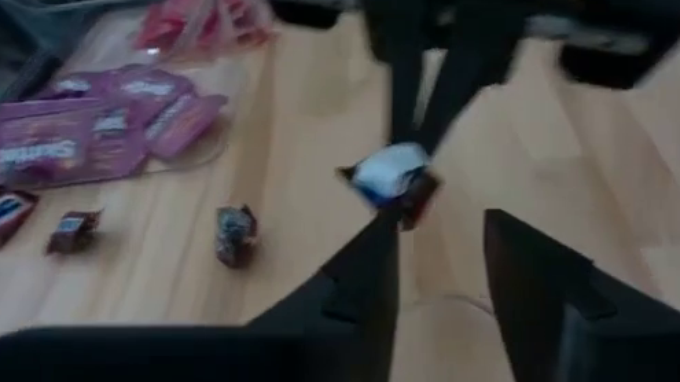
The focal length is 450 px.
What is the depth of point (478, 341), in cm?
24.8
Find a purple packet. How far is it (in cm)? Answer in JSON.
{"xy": [188, 116], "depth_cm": 38.8}
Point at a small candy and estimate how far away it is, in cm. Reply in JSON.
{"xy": [8, 206], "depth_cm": 34.1}
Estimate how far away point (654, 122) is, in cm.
34.2
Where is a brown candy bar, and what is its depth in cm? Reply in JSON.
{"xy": [72, 238], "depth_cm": 30.7}
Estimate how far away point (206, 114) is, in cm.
38.9
